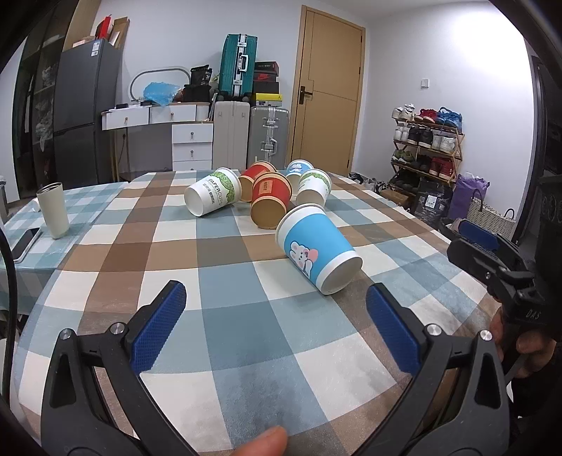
**Question:** What's the camera depth reading for the checked tablecloth located at (246, 316), in cm? Return JSON.
**Answer:** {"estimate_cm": 20.1}

**Question:** is there a red cup here
Return JSON.
**Answer:** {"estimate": true}

**Question:** Pick the farther one: point (244, 290) or point (392, 310). Return JSON.
**Answer:** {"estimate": "point (244, 290)"}

**Question:** From where the camera is, is point (105, 240) the more distant one compared to the cartoon animal? Return JSON.
**Answer:** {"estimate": true}

**Question:** what is distance between point (138, 305) and point (339, 146)
Measure in cm. Return JSON.
**Answer:** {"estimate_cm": 294.5}

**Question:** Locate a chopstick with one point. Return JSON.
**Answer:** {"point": null}

**Question:** How far is the shoe rack from where the picture was taken, in cm? Return JSON.
**Answer:** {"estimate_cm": 156.3}

